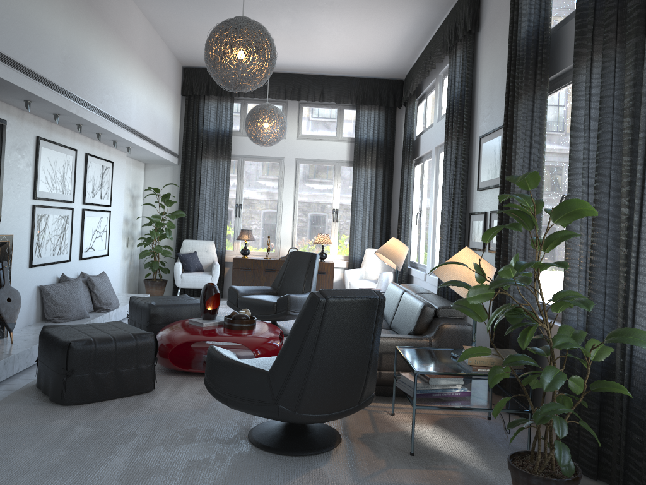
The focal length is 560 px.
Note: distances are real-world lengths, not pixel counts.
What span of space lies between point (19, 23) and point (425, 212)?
494cm

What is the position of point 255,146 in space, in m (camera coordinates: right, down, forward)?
(-0.98, -1.08, 8.19)

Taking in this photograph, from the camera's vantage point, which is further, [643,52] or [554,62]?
[554,62]

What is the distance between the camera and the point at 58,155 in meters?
5.01

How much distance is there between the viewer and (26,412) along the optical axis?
304 centimetres

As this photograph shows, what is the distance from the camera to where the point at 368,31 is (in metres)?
6.28

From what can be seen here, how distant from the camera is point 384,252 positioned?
5566mm

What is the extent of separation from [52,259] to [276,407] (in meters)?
3.39

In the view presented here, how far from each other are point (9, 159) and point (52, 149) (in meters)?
0.70

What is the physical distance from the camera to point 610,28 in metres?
2.58

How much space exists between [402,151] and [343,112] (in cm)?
106

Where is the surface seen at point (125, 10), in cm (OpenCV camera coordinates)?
(-194, -207, 551)

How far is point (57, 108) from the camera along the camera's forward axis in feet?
14.0

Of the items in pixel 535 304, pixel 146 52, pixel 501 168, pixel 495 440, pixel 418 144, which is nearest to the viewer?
pixel 495 440

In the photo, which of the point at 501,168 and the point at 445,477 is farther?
the point at 501,168

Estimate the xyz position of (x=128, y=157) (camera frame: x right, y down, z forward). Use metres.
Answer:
(-2.57, -0.82, 7.37)

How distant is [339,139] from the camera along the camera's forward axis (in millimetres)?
8224

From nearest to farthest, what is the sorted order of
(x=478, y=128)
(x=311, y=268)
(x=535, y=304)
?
(x=535, y=304)
(x=478, y=128)
(x=311, y=268)

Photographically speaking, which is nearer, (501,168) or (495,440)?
(495,440)

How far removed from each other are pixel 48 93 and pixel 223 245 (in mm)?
4267

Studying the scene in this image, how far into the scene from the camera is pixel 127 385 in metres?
3.38

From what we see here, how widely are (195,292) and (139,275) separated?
0.87m

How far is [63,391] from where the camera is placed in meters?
3.16
